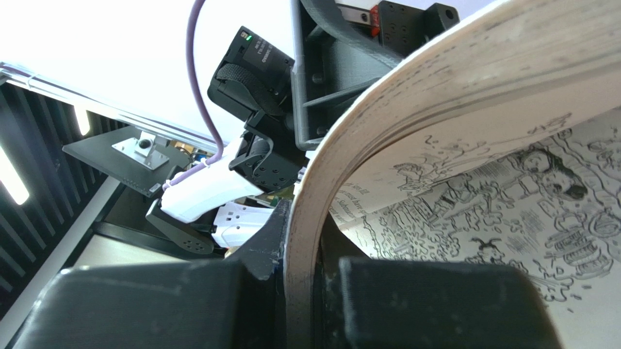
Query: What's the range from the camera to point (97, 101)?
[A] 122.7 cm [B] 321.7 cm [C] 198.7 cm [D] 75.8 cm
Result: [D] 75.8 cm
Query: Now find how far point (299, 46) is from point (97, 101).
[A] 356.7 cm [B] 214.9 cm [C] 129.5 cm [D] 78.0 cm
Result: [D] 78.0 cm
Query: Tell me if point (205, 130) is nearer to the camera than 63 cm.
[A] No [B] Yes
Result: [A] No
